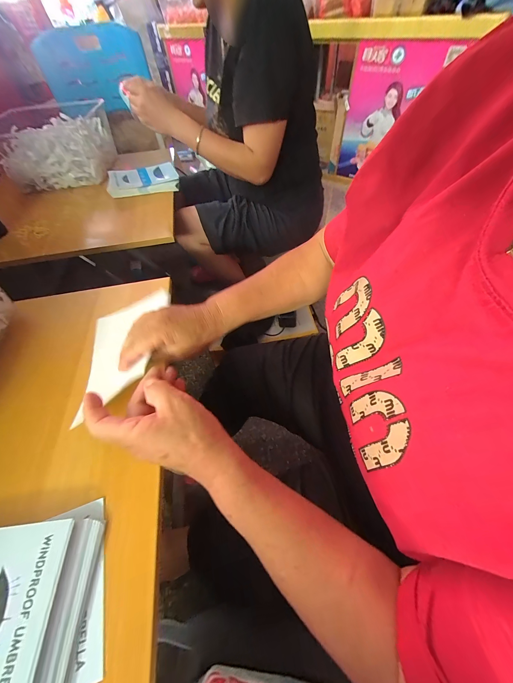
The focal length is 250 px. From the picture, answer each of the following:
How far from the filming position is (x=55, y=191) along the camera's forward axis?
75.9cm

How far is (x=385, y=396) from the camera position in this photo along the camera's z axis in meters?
0.170

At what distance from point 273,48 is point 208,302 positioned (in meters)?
0.653

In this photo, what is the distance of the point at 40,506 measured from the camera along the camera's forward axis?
0.243 meters

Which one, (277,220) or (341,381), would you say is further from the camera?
(277,220)

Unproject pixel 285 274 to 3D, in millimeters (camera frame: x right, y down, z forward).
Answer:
(37, -85, 317)

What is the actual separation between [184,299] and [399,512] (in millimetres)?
1203

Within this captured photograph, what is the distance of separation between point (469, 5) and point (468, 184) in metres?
2.012

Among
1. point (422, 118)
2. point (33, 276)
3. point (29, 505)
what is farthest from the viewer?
point (33, 276)

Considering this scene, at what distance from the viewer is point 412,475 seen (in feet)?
0.467

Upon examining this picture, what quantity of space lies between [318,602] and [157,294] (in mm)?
382

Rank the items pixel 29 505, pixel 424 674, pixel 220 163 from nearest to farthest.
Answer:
pixel 424 674 → pixel 29 505 → pixel 220 163

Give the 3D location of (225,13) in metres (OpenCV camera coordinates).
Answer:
(-0.076, -0.791, 0.608)

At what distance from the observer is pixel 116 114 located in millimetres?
1085

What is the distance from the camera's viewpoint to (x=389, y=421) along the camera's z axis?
0.525 ft

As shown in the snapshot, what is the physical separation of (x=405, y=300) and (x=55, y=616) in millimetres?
356

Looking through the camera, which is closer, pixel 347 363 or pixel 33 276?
pixel 347 363

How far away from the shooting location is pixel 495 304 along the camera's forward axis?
132 mm

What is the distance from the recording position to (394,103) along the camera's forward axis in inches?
63.50

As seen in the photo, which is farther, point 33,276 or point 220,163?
point 33,276

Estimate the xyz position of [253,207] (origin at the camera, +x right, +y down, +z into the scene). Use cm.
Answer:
(-1.0, -42.4, 79.5)

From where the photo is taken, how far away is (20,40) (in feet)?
2.745

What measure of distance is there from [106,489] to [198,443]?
0.463ft
